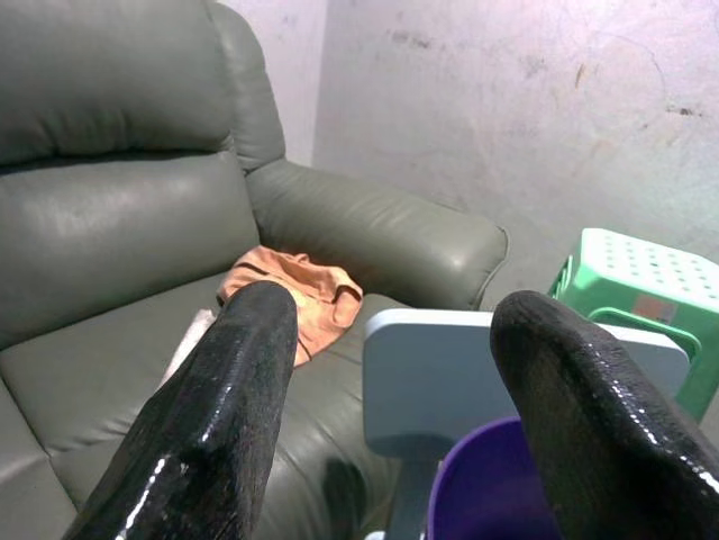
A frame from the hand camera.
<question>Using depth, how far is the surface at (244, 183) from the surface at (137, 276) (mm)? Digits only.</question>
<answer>309</answer>
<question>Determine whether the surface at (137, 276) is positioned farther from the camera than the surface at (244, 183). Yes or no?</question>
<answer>no</answer>
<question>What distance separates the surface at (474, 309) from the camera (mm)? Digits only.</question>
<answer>827</answer>
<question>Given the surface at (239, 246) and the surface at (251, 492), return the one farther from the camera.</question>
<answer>surface at (239, 246)</answer>
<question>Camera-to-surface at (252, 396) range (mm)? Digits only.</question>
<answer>66</answer>
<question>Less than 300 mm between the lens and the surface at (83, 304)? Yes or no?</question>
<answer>no</answer>
